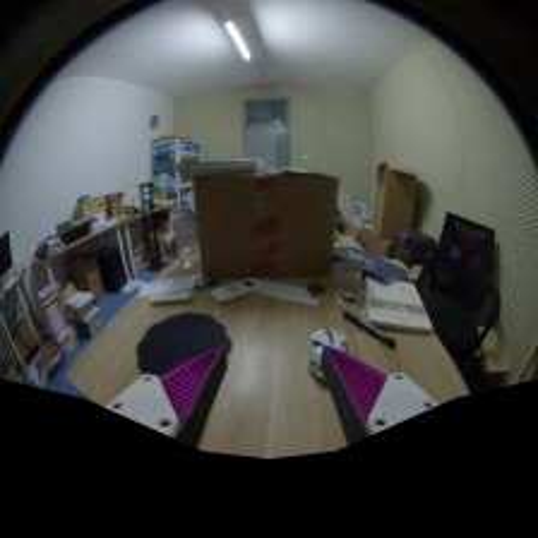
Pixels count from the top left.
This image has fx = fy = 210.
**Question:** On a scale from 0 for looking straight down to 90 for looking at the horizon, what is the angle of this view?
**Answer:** approximately 66°

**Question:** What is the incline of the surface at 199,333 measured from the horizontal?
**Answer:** approximately 1°

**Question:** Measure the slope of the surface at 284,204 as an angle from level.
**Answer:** approximately 88°

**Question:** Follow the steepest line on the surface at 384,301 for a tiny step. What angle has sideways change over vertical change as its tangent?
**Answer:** approximately 89°

